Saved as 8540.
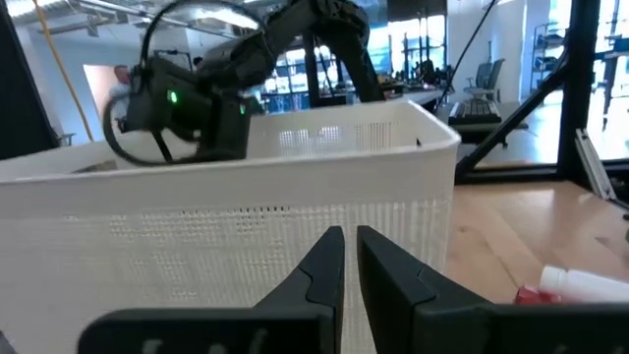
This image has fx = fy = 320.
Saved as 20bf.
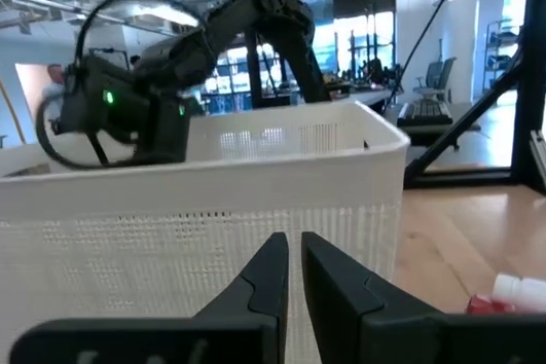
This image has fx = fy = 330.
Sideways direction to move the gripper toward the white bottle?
right
